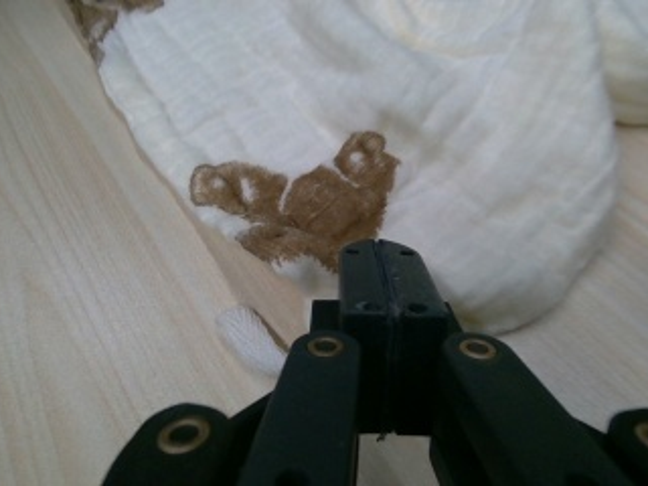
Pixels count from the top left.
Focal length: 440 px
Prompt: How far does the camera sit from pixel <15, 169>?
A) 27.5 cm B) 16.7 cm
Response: B) 16.7 cm

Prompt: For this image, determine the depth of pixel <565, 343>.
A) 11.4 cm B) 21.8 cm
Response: A) 11.4 cm

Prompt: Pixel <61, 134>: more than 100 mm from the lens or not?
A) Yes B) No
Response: A) Yes

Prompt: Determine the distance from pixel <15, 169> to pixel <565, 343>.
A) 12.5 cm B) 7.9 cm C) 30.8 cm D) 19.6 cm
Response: D) 19.6 cm

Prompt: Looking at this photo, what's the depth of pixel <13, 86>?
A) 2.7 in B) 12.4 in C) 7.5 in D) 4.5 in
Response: C) 7.5 in

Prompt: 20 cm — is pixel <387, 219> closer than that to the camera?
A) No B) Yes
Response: B) Yes

